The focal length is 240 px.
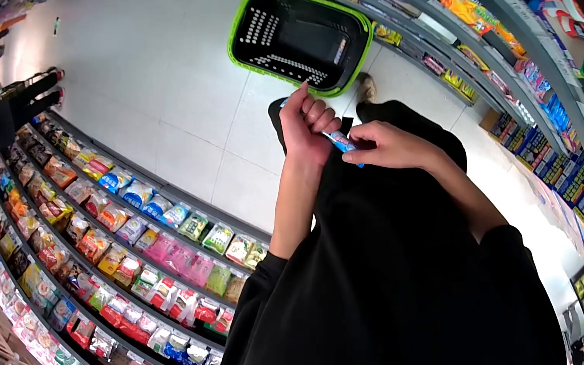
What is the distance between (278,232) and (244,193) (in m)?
1.37

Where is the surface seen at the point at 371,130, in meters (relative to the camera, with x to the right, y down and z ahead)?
(0.117, -0.079, 0.334)

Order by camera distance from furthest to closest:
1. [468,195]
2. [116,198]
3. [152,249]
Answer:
[116,198]
[152,249]
[468,195]

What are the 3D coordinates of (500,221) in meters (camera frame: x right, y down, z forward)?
(0.327, 0.052, 0.262)

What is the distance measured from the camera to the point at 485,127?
1.09 metres

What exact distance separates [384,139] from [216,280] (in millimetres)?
1501

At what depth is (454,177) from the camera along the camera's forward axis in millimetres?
280

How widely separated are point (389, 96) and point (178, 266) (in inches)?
66.56

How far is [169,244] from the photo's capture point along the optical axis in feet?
4.86

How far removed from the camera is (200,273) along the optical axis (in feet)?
4.80

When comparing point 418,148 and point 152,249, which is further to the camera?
point 152,249

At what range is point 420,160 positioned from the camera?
0.956ft

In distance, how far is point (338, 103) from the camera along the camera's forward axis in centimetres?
126.2

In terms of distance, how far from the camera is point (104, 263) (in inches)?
44.44

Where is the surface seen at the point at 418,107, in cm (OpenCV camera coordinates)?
(70.6, -43.5, 115.9)

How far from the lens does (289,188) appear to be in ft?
1.16

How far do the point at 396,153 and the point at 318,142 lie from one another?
118mm

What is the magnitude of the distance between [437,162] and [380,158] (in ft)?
0.28

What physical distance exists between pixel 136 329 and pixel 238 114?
1472 mm

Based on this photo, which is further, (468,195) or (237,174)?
(237,174)

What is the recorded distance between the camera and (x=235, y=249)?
1.69 metres

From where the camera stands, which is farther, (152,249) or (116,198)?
(116,198)

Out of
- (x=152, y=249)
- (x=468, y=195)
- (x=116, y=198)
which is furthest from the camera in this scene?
(x=116, y=198)
